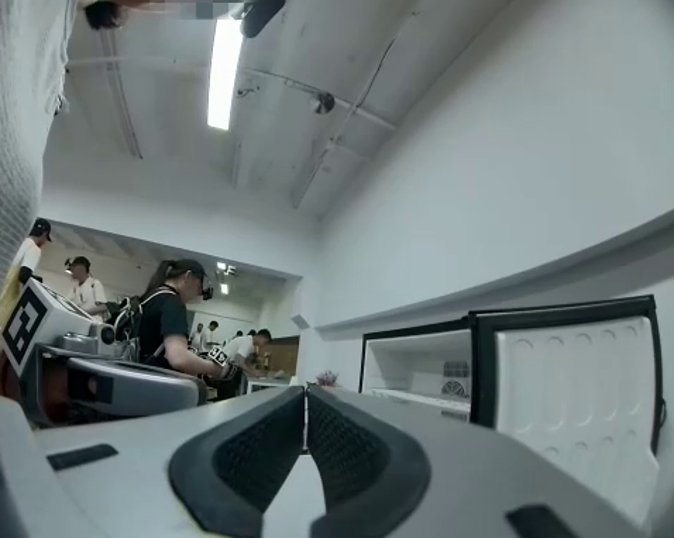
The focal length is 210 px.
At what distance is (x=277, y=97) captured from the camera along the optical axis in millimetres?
1614

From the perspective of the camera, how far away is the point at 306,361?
7.434 ft

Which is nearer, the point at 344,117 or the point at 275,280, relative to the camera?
the point at 344,117

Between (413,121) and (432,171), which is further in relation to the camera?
(413,121)

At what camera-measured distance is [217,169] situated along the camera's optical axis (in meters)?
2.428

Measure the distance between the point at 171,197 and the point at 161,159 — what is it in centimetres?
69.2

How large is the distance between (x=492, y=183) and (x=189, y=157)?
3084mm

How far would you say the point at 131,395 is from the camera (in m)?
0.083

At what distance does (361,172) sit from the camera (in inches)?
89.68

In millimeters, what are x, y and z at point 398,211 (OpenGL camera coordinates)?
(461, 426, -1575)

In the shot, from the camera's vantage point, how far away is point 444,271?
1.105 meters

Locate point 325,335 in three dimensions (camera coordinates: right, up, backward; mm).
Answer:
(-125, -760, -2341)

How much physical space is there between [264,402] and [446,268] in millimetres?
1199

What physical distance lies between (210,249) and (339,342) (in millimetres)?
1791

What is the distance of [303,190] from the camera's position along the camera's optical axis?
2600mm

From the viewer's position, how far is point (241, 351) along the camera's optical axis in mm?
2595

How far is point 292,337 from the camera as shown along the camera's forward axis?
3271mm

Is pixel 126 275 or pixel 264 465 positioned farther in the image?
pixel 126 275

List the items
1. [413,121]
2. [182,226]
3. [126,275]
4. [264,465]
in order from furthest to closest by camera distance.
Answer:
[126,275]
[182,226]
[413,121]
[264,465]

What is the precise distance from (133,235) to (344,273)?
8.064 feet

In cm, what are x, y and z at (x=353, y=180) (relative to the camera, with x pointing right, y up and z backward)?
(20.4, 102.8, -242.8)

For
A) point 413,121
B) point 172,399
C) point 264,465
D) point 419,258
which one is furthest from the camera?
point 413,121

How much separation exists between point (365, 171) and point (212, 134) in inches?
69.07
